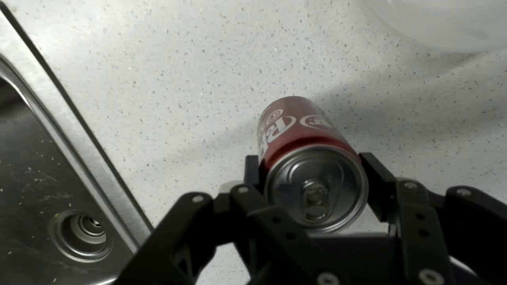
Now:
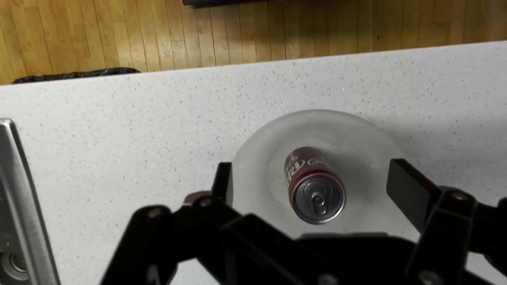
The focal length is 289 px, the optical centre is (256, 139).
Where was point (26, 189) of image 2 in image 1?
[56, 95]
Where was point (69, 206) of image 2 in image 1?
[114, 100]
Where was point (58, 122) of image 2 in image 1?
out of view
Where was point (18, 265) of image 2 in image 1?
[91, 229]
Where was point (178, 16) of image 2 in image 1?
out of view
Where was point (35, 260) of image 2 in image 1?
[100, 186]
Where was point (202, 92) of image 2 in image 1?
out of view
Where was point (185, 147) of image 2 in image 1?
out of view
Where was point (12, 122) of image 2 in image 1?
[1, 3]
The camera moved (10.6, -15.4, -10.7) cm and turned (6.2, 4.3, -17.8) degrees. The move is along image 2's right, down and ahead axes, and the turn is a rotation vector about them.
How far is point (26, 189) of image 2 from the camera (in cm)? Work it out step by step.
Match in image 1: (56, 95)
Lens distortion: small
Corrected for the turn = (56, 95) rotated by (-6.2, -4.3, 17.8) degrees = (47, 61)
Parallax in y = 61 − 189 = -128 px
Pixels from centre = 61 − 139 = -78 px
Depth = (focal length × move down − pixels from centre × move ahead) / parallax = (289 × (-15.4) − (-78) × (-10.7)) / (-128) = (-4450.6 − 834.6) / (-128) = -5285.2 / (-128) = 41.3 cm
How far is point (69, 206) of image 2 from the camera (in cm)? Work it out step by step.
Match in image 1: (114, 100)
Lens distortion: small
Corrected for the turn = (114, 100) rotated by (-6.2, -4.3, 17.8) degrees = (104, 84)
Parallax in y = 84 − 206 = -122 px
Pixels from centre = 84 − 139 = -55 px
Depth = (focal length × move down − pixels from centre × move ahead) / parallax = (289 × (-15.4) − (-55) × (-10.7)) / (-122) = (-4450.6 − 588.5) / (-122) = -5039.1 / (-122) = 41.3 cm
